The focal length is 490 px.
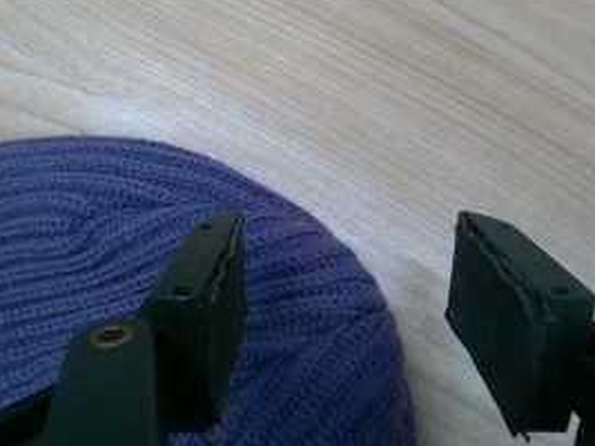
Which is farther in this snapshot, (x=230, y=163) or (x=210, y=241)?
(x=230, y=163)

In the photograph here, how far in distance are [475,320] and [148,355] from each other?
59mm

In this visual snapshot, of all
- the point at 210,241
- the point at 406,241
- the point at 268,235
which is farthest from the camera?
the point at 406,241

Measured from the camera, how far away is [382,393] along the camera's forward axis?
9.8 cm

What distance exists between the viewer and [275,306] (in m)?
0.11

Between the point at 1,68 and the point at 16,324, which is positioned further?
the point at 1,68

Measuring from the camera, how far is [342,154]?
148 millimetres

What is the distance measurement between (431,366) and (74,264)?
0.10m

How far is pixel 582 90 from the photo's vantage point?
0.15m

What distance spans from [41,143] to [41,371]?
6.8 cm

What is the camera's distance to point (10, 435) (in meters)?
0.06

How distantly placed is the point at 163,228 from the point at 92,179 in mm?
28

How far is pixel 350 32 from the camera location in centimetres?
15.8

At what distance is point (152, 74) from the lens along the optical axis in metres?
0.16

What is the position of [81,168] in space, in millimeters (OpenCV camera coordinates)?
(-61, -15, 137)

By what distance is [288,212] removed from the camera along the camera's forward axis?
0.13 m

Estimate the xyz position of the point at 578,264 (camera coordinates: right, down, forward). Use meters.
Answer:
(0.079, 0.012, 0.134)

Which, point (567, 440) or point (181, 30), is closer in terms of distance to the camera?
point (567, 440)

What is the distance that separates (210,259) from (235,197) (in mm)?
50

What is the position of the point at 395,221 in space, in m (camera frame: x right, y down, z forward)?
(0.029, 0.000, 0.141)

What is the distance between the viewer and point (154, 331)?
7.0 centimetres

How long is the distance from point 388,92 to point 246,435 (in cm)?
10.7

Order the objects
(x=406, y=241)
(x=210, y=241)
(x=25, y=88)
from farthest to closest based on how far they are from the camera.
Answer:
1. (x=25, y=88)
2. (x=406, y=241)
3. (x=210, y=241)
